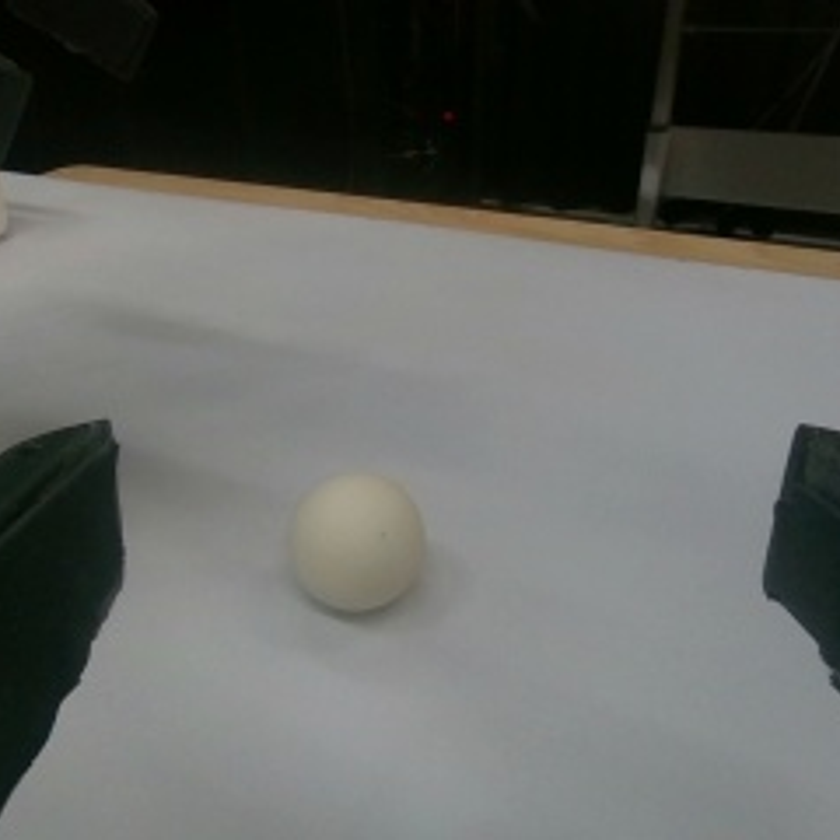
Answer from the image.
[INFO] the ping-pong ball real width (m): 0.037
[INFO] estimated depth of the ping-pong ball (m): 0.205
